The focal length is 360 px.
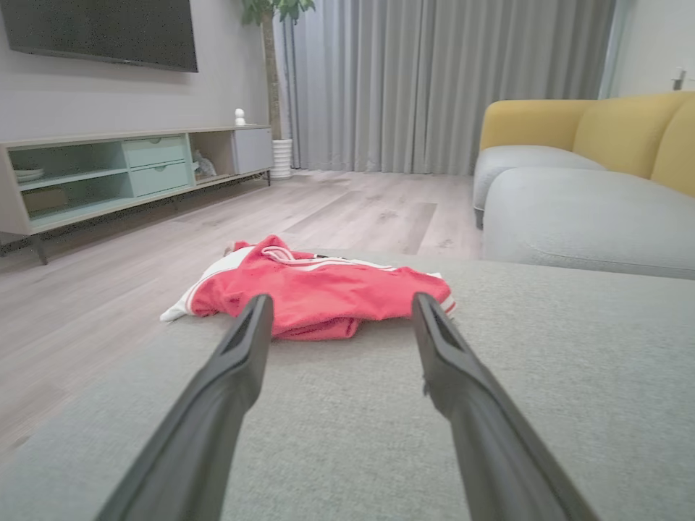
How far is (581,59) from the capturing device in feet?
9.975

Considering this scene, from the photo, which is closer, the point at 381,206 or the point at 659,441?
the point at 659,441

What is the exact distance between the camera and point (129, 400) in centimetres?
26.9

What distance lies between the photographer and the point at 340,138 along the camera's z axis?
3827 mm

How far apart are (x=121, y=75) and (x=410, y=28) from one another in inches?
99.38

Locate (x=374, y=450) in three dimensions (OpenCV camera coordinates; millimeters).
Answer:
(17, 120, 216)

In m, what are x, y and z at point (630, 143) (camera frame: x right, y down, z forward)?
(1.277, -0.528, 1.598)

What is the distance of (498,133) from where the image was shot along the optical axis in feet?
8.846

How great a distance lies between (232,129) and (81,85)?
35.43 inches

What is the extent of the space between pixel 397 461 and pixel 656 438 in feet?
0.533

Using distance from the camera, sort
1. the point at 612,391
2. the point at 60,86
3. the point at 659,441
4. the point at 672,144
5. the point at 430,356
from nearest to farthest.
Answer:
the point at 430,356, the point at 659,441, the point at 612,391, the point at 672,144, the point at 60,86

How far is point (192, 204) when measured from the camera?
248.2 centimetres

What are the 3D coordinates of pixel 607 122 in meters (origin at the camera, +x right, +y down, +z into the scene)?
(1.398, -0.742, 1.914)

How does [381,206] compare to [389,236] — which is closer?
[389,236]

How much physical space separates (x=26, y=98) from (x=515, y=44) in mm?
3532

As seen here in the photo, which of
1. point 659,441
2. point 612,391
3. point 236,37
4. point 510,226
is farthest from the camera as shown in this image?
point 236,37

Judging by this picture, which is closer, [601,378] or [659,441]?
[659,441]

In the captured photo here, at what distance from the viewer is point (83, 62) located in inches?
72.22

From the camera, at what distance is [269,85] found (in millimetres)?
3151

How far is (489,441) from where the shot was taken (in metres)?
0.062

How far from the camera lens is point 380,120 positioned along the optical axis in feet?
12.014

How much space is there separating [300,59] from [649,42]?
113.52 inches

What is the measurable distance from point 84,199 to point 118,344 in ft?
4.196
